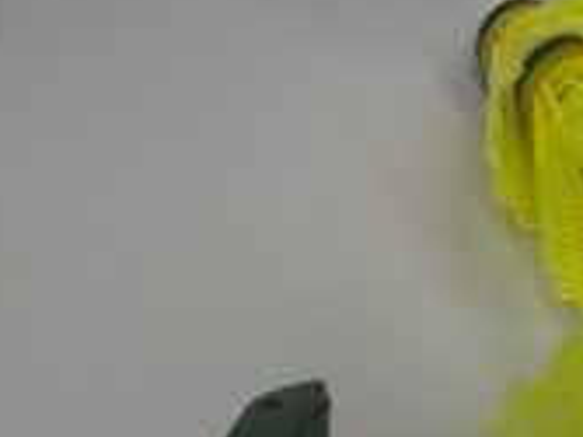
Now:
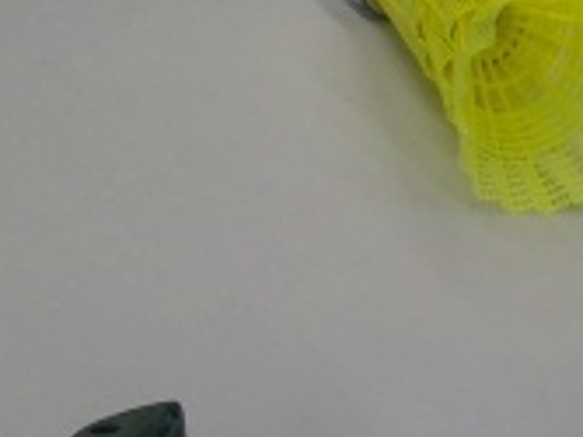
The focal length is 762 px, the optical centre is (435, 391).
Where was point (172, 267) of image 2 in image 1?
out of view
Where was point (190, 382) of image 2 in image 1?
out of view
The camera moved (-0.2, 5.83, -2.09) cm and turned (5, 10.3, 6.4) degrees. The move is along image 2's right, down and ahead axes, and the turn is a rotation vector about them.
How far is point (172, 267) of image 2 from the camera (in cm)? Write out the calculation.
In image 1: out of view, so can't triangulate
Depth ≈ 16.1 cm
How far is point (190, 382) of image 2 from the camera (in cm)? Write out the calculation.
In image 1: out of view, so can't triangulate
Depth ≈ 14.3 cm
